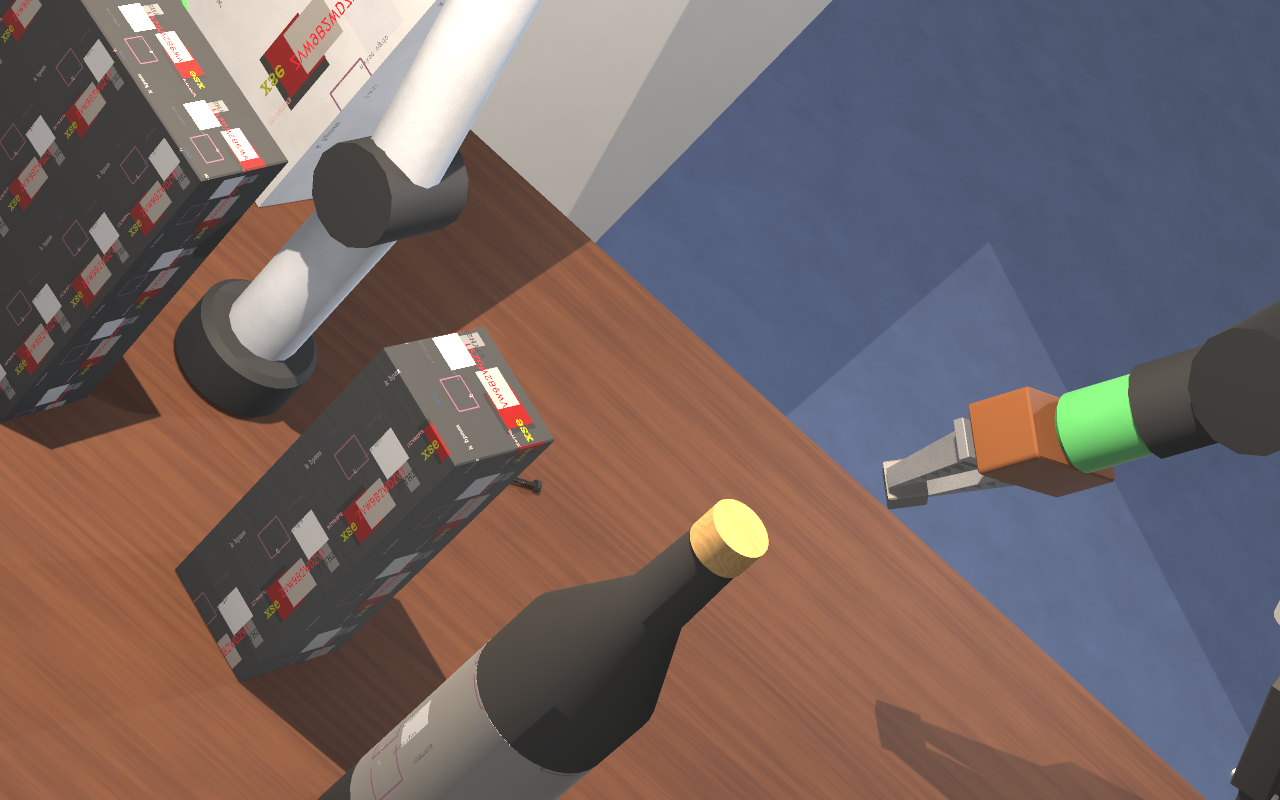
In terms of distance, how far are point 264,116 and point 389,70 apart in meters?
0.091

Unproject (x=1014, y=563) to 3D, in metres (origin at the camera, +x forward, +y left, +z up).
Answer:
(3.287, -0.394, -0.172)

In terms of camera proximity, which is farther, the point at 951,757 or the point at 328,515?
the point at 951,757

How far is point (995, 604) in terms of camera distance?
322.5 cm

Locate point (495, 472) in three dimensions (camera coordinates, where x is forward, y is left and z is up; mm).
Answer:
(1469, 68, -34)

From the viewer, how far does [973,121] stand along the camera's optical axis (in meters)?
3.760

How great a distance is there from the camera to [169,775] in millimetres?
1483

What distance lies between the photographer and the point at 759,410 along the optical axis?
192.7cm

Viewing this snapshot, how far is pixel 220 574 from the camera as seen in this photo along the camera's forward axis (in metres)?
1.538

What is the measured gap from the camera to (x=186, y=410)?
5.346 feet

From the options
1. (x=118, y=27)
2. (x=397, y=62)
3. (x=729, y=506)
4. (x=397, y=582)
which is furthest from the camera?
(x=397, y=62)

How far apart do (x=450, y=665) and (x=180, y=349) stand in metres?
0.218

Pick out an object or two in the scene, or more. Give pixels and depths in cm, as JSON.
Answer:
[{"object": "bottle", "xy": [558, 680], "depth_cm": 138.9}]

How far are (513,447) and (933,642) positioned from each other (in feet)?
1.701

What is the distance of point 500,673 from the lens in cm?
140.9

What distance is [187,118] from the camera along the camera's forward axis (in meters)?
1.443

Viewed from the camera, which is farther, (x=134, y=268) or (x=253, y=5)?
(x=253, y=5)

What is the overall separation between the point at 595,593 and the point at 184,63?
31.9cm
